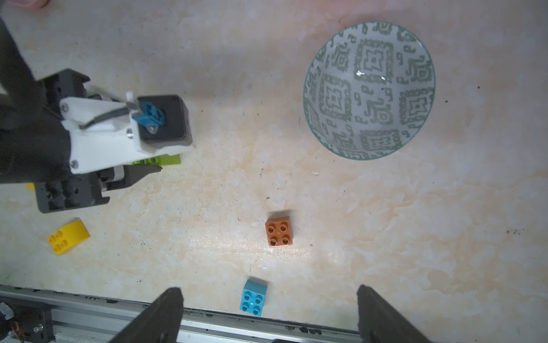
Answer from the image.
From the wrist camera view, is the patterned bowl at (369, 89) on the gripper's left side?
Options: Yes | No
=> No
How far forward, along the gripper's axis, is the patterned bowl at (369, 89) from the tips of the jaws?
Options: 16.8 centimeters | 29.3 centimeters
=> 16.8 centimeters
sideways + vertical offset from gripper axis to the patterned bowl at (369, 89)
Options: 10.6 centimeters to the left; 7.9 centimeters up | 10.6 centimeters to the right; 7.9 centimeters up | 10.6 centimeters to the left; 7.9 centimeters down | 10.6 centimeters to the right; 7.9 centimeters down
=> 10.6 centimeters to the right; 7.9 centimeters up
